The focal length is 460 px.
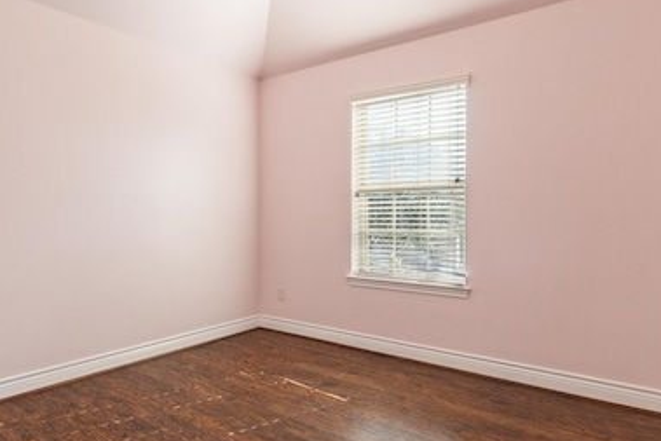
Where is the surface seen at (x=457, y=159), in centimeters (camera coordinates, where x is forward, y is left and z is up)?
(353, -87, 44)

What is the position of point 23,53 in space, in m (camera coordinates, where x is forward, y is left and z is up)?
(2.54, 1.87, 1.02)

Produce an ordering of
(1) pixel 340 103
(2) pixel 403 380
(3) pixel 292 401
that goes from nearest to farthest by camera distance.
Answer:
(3) pixel 292 401
(2) pixel 403 380
(1) pixel 340 103

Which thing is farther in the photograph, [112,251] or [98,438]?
[112,251]

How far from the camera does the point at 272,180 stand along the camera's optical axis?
439 centimetres

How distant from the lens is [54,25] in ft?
8.86

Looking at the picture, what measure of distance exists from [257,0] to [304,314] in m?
2.66

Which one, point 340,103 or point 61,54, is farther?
point 340,103

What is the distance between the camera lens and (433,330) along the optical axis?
3590 millimetres

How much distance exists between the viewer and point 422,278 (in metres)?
3.68

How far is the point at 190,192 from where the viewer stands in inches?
147

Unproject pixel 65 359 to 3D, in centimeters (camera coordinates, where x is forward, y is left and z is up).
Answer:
(279, 174, -92)

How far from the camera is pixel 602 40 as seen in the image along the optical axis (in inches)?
120

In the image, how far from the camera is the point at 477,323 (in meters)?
3.43

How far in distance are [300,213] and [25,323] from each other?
2.40 meters

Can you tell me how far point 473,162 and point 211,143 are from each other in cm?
207

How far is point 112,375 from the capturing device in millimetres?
2957

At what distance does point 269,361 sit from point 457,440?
1505 millimetres

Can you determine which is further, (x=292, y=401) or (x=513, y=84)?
(x=513, y=84)

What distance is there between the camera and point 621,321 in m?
3.02

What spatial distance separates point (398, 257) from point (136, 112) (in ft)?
7.52

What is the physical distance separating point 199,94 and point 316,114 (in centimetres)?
104

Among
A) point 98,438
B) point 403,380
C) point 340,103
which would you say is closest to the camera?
point 98,438
